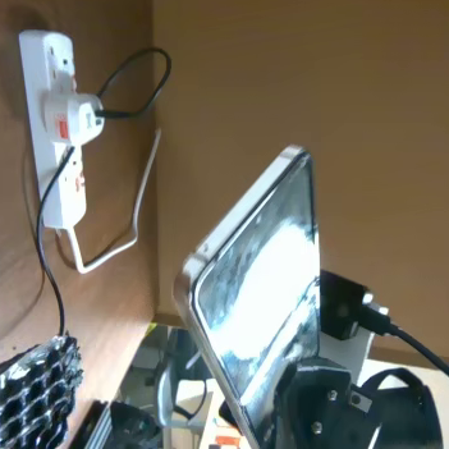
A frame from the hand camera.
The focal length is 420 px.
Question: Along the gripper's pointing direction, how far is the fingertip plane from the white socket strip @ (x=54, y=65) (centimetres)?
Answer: About 36.2cm along the axis.

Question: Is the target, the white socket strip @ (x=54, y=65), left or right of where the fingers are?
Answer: That's left.

